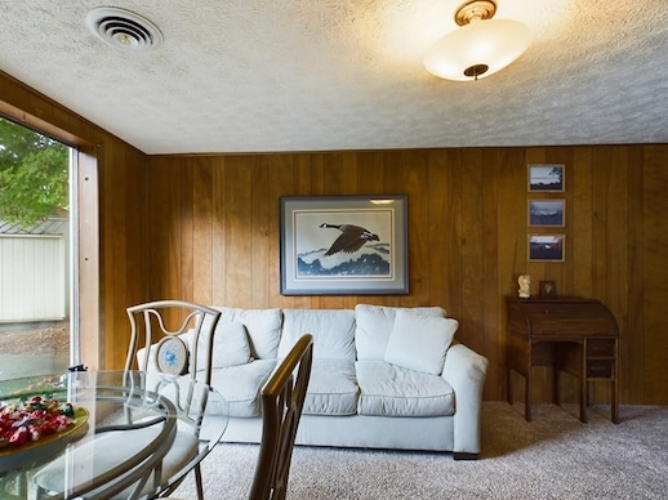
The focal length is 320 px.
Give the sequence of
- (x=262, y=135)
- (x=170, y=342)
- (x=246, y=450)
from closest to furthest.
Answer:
(x=170, y=342) → (x=246, y=450) → (x=262, y=135)

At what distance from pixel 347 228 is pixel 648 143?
8.87ft

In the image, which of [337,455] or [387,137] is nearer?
[337,455]

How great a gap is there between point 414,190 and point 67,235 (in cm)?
281

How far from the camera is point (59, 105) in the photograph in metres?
1.90

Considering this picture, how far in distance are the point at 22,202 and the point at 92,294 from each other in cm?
76

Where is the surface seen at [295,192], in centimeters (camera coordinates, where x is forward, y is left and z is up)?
(301, 37, 56)

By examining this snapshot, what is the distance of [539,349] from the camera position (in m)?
2.87

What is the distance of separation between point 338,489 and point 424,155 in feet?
8.52

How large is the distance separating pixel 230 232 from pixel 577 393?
3416 mm

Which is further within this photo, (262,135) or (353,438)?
(262,135)

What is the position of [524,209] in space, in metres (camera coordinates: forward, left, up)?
(2.95, -1.71, 0.38)

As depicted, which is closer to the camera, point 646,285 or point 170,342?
point 170,342

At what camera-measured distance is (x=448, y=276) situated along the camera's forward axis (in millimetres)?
2993

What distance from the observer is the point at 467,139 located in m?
2.73

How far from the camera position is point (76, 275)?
89.8 inches

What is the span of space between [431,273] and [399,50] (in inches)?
78.9

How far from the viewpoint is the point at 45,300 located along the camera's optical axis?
2074 mm

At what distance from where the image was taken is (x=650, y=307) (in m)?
2.95

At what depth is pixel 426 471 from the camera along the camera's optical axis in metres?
2.00

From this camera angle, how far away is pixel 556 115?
2.27m

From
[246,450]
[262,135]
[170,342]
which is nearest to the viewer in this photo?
[170,342]

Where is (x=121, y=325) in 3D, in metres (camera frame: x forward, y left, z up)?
(2.57, 1.73, -0.61)
